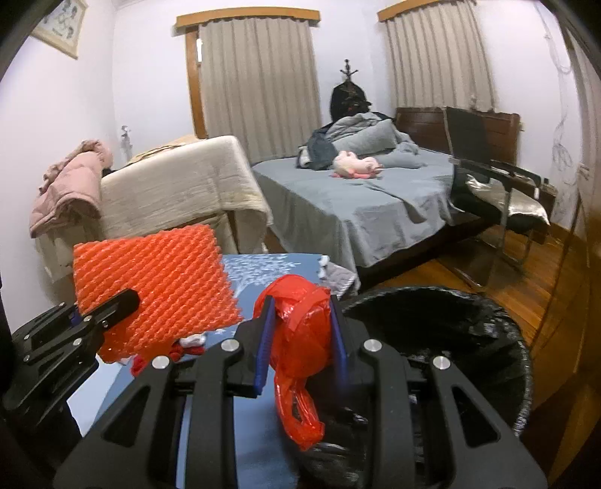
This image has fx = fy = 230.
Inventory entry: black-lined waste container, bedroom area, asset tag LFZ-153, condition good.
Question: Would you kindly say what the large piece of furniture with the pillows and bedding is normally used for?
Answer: Sleeping

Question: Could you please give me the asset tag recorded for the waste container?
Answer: The asset tag is LFZ-153.

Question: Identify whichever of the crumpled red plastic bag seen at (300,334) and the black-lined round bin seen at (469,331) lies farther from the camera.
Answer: black-lined round bin

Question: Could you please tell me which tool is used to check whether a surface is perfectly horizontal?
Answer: A spirit level

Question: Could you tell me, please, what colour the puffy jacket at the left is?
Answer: Pink

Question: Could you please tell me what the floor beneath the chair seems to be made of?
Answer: Wood

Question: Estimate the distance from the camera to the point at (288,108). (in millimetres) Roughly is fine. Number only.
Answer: 2494

